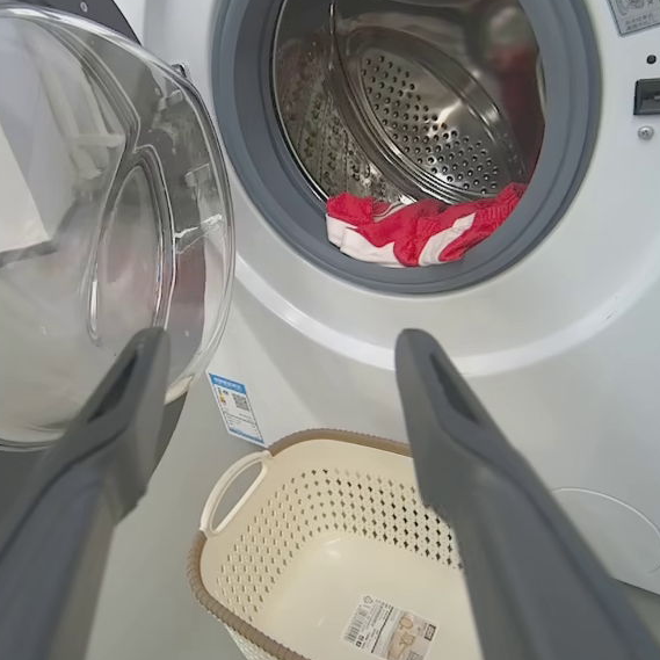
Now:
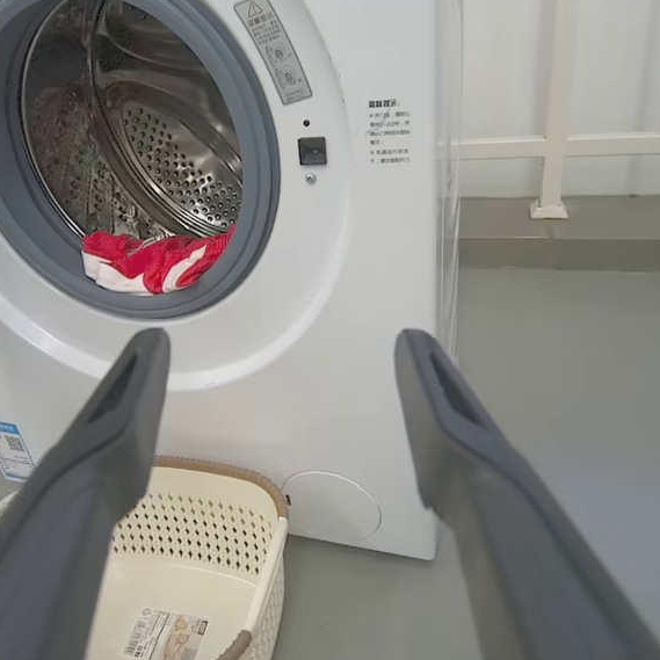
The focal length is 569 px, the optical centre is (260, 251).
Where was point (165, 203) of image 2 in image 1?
[400, 162]
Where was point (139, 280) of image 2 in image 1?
[389, 249]
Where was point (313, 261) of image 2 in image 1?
[631, 239]
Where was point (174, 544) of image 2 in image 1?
[404, 532]
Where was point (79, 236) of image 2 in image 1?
[320, 197]
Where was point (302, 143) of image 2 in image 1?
[640, 86]
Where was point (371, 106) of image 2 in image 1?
out of view
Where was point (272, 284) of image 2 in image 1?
[565, 263]
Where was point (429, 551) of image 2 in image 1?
out of view
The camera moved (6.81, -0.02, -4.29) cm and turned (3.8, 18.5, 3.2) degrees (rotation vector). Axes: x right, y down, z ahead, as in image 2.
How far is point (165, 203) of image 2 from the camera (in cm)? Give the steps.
Match in image 1: (400, 162)
Lens distortion: small
Without the rotation = (400, 162) rotated by (-3.8, -18.5, -3.2) degrees = (209, 200)
Shift in x = 209 - 165 = 44 px
Pixels from centre = 209 - 260 = -51 px
Depth = (focal length * move right - pixels from centre * move ahead) / shift = (569 * 6.81 - (-51) * (-4.29)) / 44 = (3874.89 - 218.79) / 44 = 3656.1 / 44 = 83.1 cm
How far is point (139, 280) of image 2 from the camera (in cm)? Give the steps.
Match in image 1: (389, 249)
Lens distortion: small
Without the rotation = (389, 249) rotated by (-3.8, -18.5, -3.2) degrees = (204, 285)
Shift in x = 204 - 139 = 65 px
Pixels from centre = 204 - 260 = -56 px
Depth = (focal length * move right - pixels from centre * move ahead) / shift = (569 * 6.81 - (-56) * (-4.29)) / 65 = (3874.89 - 240.24) / 65 = 3634.65 / 65 = 55.9 cm
